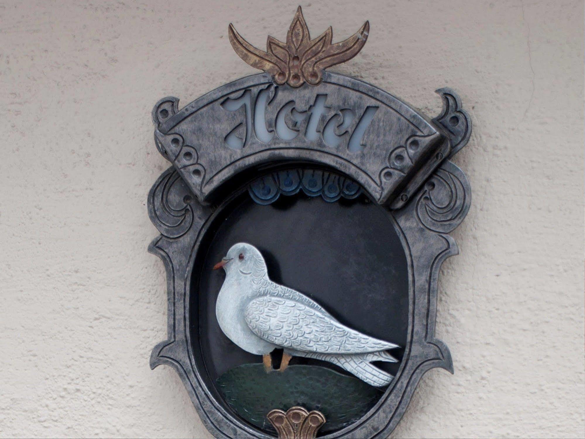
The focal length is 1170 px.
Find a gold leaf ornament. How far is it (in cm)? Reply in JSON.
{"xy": [299, 52], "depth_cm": 226.0}
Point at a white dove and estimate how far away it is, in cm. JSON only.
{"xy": [289, 322], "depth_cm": 225.4}
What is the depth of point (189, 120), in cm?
233.0
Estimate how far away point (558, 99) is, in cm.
222.2
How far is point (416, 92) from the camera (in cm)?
230.8
